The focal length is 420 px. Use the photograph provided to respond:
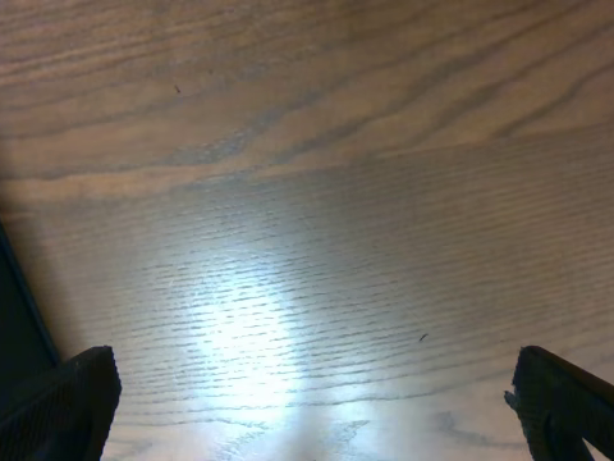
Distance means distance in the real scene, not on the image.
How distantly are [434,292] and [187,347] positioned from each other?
0.17 m

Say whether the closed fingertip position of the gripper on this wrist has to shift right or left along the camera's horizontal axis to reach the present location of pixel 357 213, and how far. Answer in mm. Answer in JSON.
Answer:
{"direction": "right", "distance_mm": 29}

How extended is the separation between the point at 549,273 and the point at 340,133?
15.4 cm

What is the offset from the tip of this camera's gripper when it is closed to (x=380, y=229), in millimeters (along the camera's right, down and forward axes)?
(44, -35, 157)

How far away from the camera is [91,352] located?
3.46 inches

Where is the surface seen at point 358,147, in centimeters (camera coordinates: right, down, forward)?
(3.0, -4.7, 23.9)

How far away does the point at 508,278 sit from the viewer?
0.26 m

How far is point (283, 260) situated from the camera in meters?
0.26

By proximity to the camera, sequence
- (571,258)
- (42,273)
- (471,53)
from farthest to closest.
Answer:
(42,273), (571,258), (471,53)

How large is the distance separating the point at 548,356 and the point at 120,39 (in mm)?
250

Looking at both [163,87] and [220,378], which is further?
[220,378]

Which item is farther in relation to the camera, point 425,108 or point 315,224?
point 315,224

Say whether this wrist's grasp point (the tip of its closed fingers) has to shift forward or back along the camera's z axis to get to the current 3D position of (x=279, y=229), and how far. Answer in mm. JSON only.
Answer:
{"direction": "forward", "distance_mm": 161}

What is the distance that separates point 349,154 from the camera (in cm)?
24.0

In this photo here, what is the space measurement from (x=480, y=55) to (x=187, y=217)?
191mm

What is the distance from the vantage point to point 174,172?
0.820ft

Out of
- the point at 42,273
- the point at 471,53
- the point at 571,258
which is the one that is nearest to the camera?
the point at 471,53

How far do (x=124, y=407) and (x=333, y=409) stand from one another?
5.97 inches

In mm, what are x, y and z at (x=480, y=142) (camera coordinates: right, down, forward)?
(98, -50, 233)

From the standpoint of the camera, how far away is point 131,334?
0.933ft

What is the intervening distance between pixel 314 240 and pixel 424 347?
103mm

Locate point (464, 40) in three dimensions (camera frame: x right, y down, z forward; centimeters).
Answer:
(8.4, -10.1, 21.9)

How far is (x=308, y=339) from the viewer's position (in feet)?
0.91

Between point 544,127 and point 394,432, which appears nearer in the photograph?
point 544,127

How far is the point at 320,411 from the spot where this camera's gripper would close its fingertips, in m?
0.22

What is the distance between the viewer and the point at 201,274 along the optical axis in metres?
0.27

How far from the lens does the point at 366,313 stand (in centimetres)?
26.8
